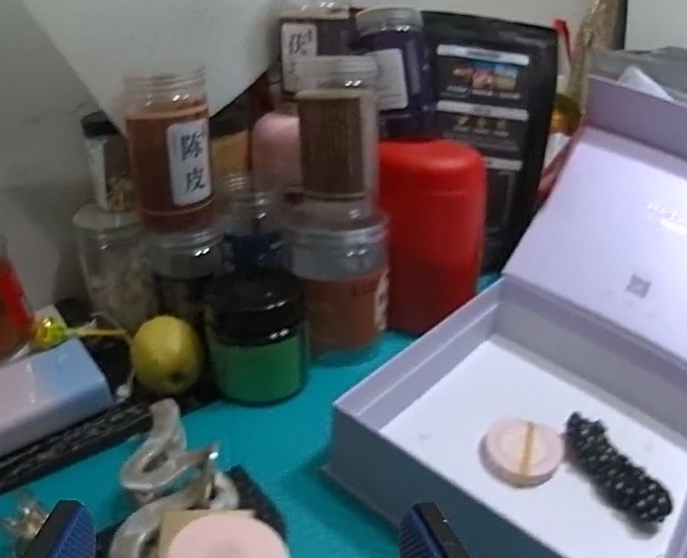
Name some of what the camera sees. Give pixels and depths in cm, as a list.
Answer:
- open lilac box (686, 459): 33.6 cm
- round pink puff (522, 452): 32.4 cm
- black beaded hair clip (621, 476): 29.9 cm

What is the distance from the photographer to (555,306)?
1.360 ft

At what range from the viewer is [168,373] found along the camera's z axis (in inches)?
13.99

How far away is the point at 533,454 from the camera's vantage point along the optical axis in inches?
12.66

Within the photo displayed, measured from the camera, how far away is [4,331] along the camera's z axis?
34.6 centimetres

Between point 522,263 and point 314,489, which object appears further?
point 522,263

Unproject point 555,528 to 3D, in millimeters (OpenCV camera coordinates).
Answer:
(136, 144, 285)

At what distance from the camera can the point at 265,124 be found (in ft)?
1.459

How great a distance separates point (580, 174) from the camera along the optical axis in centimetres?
47.6

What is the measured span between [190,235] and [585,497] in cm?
32.8

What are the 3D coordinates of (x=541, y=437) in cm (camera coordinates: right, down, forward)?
(13.7, 10.0, 33.3)

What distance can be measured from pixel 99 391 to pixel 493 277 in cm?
39.6

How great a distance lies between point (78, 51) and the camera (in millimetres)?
322

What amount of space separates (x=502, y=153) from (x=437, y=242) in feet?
0.450

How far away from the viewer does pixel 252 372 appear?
35.6 cm

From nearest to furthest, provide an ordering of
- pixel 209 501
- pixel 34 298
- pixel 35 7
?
1. pixel 209 501
2. pixel 35 7
3. pixel 34 298

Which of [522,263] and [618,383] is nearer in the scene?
[618,383]

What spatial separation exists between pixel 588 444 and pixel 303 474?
19.2 centimetres
